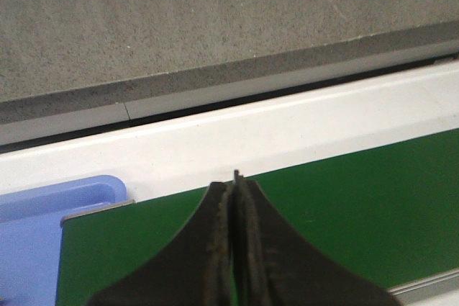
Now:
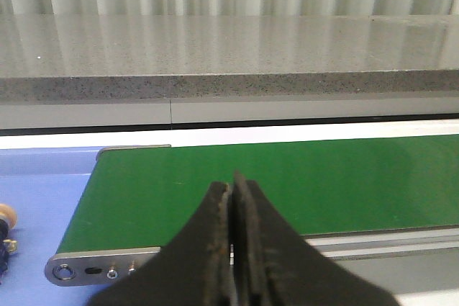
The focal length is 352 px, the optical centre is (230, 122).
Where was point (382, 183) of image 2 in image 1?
[341, 228]
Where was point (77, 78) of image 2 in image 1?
[12, 103]
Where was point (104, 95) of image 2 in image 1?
[49, 111]
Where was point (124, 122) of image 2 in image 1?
[78, 128]
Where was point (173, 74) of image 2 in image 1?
[119, 79]
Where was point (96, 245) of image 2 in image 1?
out of view
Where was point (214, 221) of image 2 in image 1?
on the gripper
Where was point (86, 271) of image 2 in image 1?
out of view
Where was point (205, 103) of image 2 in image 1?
[161, 97]
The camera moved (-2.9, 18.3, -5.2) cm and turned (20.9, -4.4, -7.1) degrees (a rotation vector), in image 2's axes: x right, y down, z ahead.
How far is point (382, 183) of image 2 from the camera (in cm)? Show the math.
Same point in image 1: (341, 228)
Lens distortion: small
With the camera's turn undone = (341, 228) rotated by (-20.9, 4.4, 7.1) degrees = (373, 420)
Shift in y = 420 - 183 = 237 px
Pixels from centre = 420 - 122 = 298 px
Depth = (focal length * move down - pixels from centre * move ahead) / shift = (352 * 18.3 - 298 * (-5.2)) / 237 = (6441.6 - (-1549.6)) / 237 = 7991.2 / 237 = 33.7 cm
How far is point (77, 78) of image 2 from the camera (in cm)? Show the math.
Same point in image 1: (12, 103)
Lens distortion: small
With the camera's turn undone = (12, 103) rotated by (-20.9, 4.4, 7.1) degrees = (37, 207)
Shift in y = 207 - 78 = 129 px
Pixels from centre = 207 - 122 = 85 px
Depth = (focal length * move down - pixels from centre * move ahead) / shift = (352 * 18.3 - 85 * (-5.2)) / 129 = (6441.6 - (-442)) / 129 = 6883.6 / 129 = 53.4 cm
